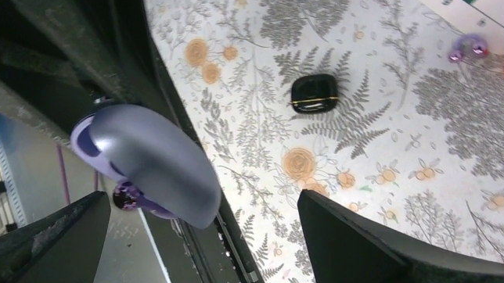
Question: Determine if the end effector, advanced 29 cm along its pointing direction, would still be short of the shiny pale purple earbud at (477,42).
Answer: no

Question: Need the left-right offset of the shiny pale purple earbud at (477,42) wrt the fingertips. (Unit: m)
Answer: right: 0.255

